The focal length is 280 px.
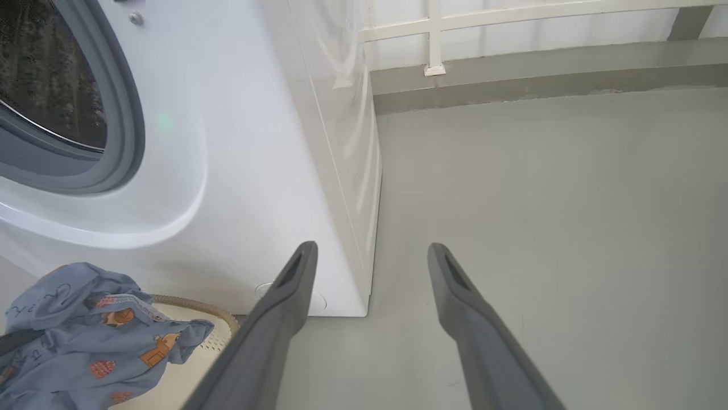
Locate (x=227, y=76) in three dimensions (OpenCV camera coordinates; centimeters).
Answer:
(-9.2, -8.5, 18.4)

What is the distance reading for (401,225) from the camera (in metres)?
0.576

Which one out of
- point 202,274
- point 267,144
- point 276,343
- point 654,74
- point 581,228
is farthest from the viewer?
point 654,74

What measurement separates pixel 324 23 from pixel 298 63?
9.2cm

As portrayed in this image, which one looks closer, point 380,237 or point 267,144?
point 267,144

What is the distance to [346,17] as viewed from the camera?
351mm

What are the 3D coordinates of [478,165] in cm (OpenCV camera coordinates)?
(27.2, -9.0, 66.2)

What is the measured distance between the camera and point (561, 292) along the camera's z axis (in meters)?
0.423

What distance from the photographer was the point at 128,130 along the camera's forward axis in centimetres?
24.2

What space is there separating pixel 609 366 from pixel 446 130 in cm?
61.9

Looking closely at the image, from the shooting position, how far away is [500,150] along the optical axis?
0.690 m

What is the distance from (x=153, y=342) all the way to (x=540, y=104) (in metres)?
1.000

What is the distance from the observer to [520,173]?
619 mm

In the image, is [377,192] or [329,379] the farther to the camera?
[377,192]

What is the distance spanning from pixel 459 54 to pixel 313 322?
0.933 metres

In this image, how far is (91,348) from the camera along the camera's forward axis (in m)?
0.242

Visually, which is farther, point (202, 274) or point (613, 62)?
point (613, 62)

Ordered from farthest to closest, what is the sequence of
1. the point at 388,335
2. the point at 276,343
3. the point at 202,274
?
the point at 388,335 > the point at 202,274 > the point at 276,343

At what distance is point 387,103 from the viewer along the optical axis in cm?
88.4

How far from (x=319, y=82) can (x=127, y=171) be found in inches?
8.68

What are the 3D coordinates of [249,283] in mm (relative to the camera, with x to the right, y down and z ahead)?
(-162, 113, 390)

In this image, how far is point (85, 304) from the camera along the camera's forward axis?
0.266 m

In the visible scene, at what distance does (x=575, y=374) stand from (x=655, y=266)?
235 millimetres
